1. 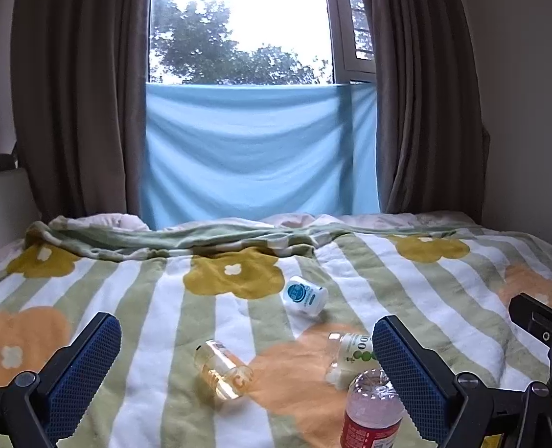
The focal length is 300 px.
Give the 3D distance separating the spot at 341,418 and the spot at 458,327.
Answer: roughly 12.7 inches
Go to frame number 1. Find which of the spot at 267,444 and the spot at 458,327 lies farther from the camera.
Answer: the spot at 458,327
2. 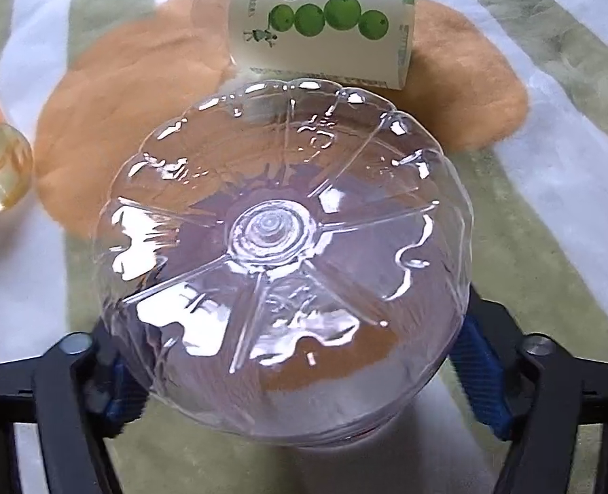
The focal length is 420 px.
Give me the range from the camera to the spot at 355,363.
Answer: roughly 2.8 inches
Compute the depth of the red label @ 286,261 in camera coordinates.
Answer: roughly 2.9 inches
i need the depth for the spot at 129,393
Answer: roughly 3.1 inches
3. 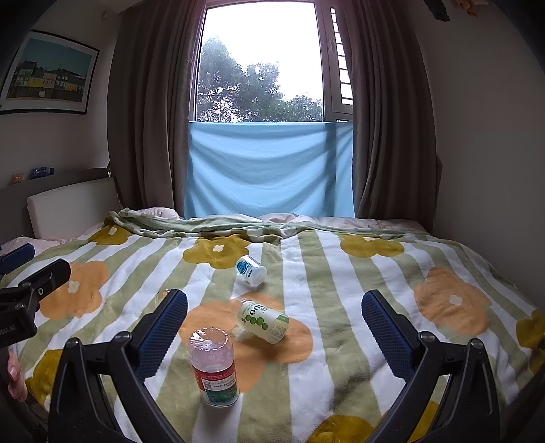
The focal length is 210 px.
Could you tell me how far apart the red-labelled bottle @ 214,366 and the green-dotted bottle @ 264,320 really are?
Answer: roughly 6.0 inches
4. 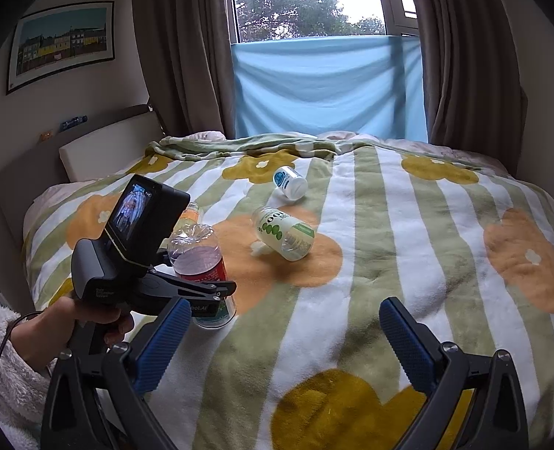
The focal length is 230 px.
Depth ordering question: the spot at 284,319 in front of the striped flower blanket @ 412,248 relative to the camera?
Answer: yes
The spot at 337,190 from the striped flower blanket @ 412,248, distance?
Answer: roughly 9.6 inches
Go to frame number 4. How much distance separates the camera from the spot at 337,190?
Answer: roughly 20.8 inches
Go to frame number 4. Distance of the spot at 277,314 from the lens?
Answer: roughly 10.5 inches
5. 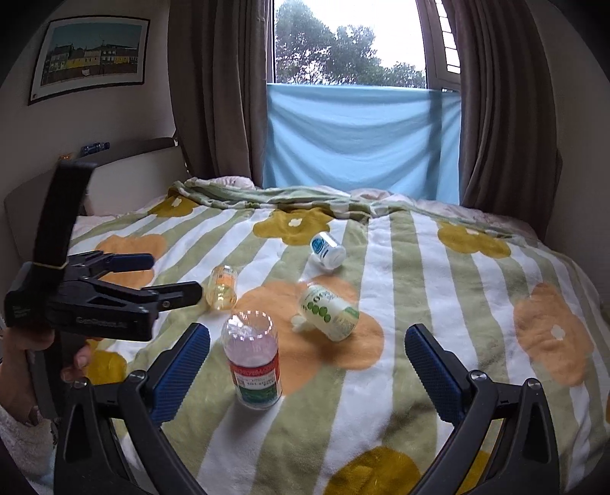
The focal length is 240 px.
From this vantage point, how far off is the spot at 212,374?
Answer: roughly 11.8 inches
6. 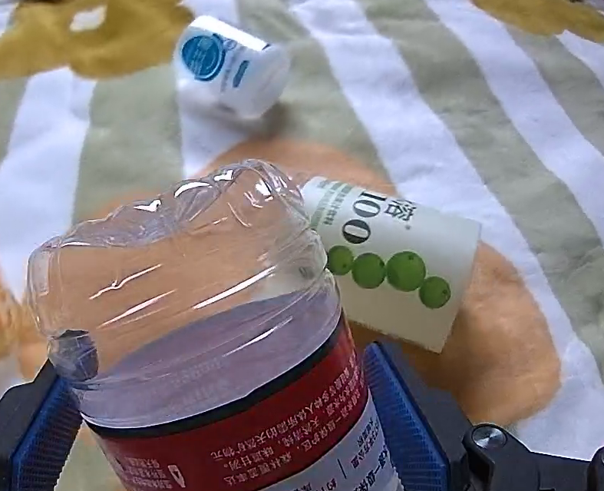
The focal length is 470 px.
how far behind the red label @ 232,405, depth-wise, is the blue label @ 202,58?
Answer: roughly 10.3 inches
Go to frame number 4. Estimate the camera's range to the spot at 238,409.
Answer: roughly 6.7 inches
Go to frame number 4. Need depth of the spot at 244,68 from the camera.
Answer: roughly 42.2 inches
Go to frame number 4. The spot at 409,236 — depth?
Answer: roughly 14.2 inches
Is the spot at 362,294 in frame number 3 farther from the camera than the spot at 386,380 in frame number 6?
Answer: yes
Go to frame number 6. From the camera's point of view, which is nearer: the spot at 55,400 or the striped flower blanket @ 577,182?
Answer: the spot at 55,400
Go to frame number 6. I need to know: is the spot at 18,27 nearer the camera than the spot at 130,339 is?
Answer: no
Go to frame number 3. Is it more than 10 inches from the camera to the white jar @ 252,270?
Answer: yes
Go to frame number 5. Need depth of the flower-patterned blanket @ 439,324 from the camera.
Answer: roughly 14.3 inches
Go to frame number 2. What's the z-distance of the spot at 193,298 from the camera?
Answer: roughly 3.0 inches
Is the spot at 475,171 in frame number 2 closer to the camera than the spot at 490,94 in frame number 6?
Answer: yes
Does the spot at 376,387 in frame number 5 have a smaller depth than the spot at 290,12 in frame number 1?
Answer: yes
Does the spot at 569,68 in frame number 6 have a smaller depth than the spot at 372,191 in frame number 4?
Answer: yes
